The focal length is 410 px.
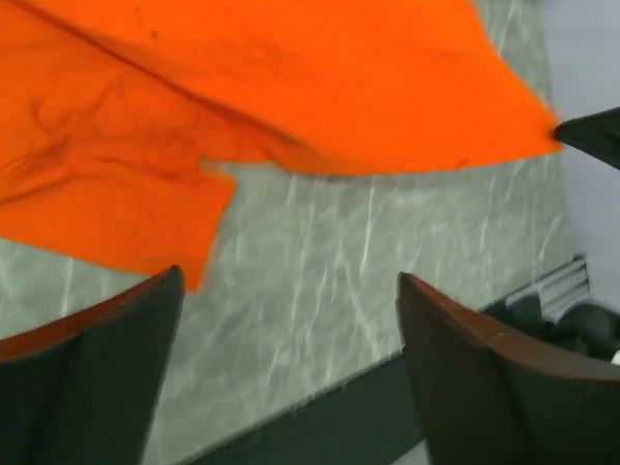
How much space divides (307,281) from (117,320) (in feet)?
1.043

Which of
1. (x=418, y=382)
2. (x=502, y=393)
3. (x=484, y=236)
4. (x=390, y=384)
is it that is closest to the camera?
(x=502, y=393)

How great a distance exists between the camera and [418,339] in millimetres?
123

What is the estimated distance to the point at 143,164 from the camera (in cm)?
32.5

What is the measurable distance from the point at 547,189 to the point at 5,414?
2.559 feet

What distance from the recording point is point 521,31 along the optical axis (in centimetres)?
66.1

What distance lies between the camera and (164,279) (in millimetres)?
132

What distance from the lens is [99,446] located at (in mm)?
91

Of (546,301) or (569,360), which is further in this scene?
(546,301)

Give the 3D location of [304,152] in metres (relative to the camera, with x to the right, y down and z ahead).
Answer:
(-0.005, -0.075, 0.379)

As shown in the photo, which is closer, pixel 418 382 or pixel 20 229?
pixel 418 382

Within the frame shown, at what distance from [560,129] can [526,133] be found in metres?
0.029

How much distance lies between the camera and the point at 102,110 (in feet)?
1.010

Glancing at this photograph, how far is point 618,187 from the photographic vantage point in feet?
2.250

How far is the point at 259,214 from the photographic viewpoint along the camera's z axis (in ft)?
1.260

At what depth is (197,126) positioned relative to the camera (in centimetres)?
34.9

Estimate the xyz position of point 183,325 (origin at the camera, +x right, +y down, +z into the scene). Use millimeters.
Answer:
(-108, 79, 341)

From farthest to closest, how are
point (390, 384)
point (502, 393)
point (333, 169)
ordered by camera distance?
point (390, 384) → point (333, 169) → point (502, 393)

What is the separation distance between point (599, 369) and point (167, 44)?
337 mm

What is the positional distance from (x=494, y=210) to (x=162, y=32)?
19.70 inches

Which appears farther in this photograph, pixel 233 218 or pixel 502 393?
pixel 233 218

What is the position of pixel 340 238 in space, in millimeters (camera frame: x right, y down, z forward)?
(33, 7, 437)

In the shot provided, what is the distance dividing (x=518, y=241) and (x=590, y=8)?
408mm
